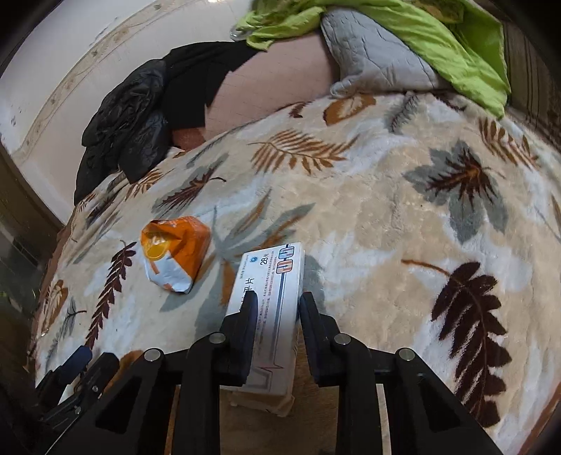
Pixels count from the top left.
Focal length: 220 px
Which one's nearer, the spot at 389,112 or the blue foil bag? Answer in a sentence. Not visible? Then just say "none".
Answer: none
